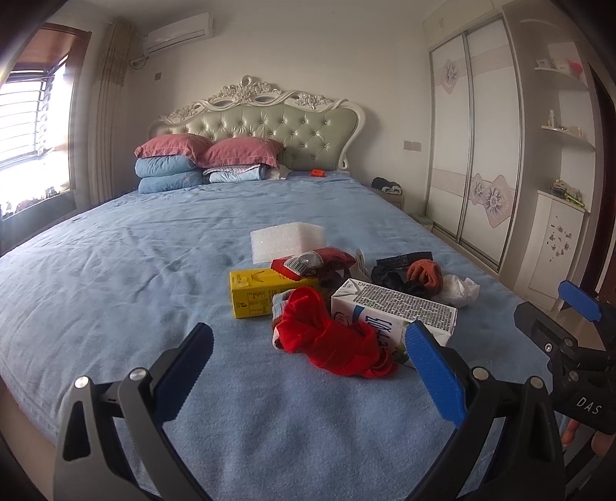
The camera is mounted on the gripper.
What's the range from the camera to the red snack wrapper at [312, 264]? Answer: The red snack wrapper at [312, 264] sits 25 centimetres from the camera.
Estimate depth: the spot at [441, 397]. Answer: The camera is separated from the spot at [441, 397] by 7 centimetres.
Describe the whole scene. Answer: A bedroom has a large bed with blue bedding, a tufted headboard with an ornate frame, and pink and blue pillows. A pile of items lies on the bed, including a yellow box, a white carton, a white block, a red cloth and some dark items. There is a bright window on the left and a wardrobe with sliding doors on the right.
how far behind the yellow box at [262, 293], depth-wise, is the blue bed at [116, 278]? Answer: From the camera, the blue bed at [116, 278] is more distant than the yellow box at [262, 293] by 7 centimetres.
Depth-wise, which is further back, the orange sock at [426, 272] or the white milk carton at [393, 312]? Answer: Depth comparison of the orange sock at [426, 272] and the white milk carton at [393, 312]: the farther is the orange sock.
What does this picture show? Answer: It shows an open black gripper with blue pads in front of a pile of assorted items on a blue bed in a bedroom.
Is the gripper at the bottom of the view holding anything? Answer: No, its jaws are open and nothing is held between them.
